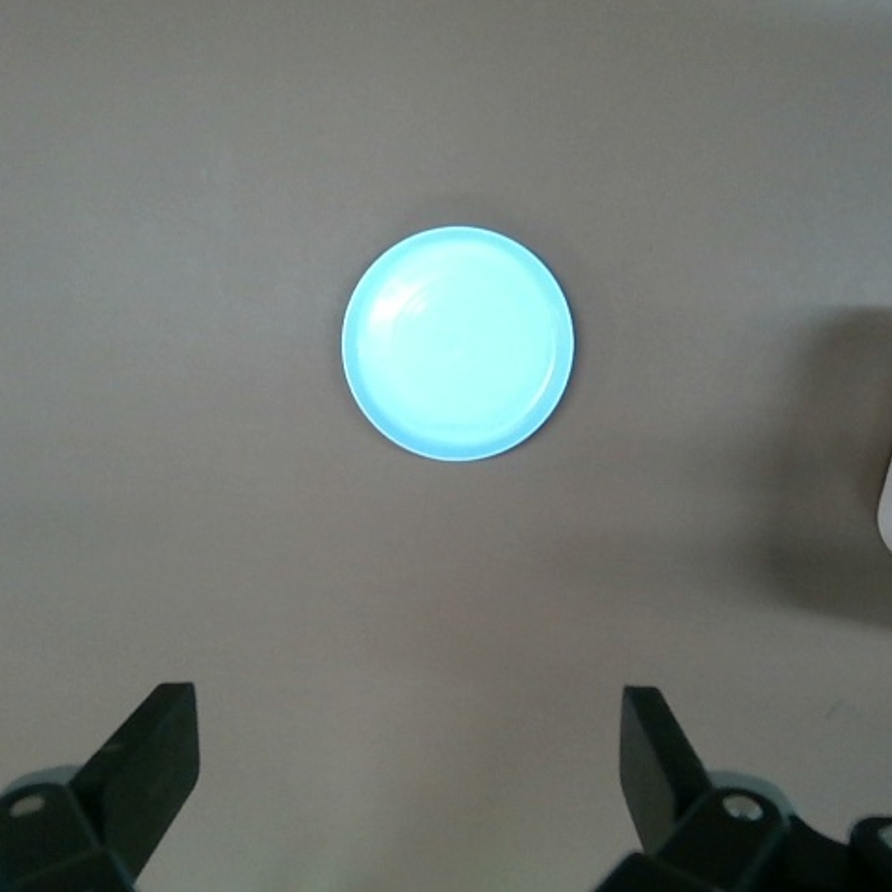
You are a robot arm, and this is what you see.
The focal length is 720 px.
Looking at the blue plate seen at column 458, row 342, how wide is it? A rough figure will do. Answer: 0.19 metres.
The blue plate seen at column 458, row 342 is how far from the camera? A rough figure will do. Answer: 0.59 metres.
